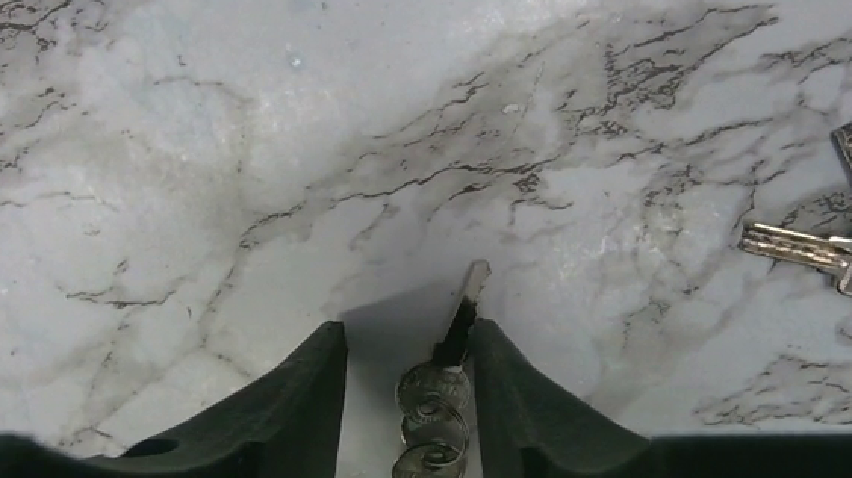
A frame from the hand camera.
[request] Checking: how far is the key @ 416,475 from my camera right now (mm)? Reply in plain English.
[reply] 156 mm or so.
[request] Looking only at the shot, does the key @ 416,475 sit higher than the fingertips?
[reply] No.
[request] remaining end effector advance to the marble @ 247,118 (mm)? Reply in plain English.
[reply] 36 mm ahead.
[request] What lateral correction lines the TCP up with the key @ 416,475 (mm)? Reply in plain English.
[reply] Probably 1 mm to the right.
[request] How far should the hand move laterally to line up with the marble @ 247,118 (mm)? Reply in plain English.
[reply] 39 mm to the left, roughly.
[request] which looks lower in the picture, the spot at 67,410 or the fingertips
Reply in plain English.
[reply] In the picture, the spot at 67,410 appears lower than the fingertips.
